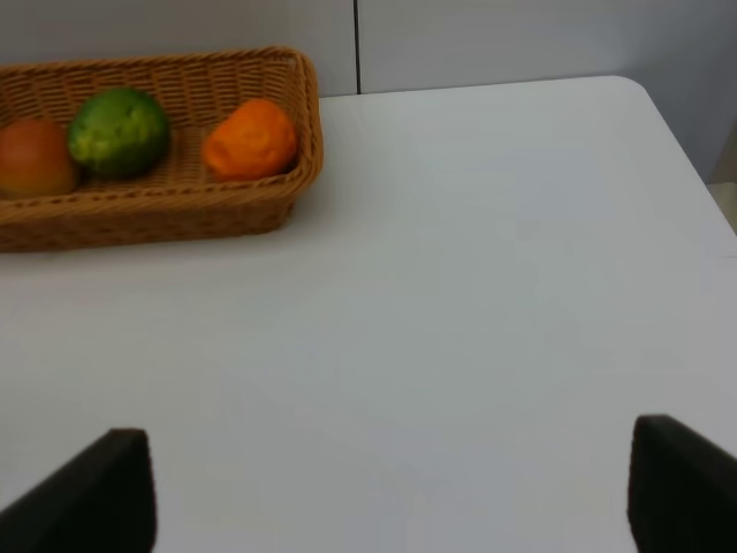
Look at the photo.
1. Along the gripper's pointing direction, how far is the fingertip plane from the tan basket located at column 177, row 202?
14.6 in
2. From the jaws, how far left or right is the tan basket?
Left: 5.3 in
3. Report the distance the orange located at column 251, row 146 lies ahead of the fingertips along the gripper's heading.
16.3 in
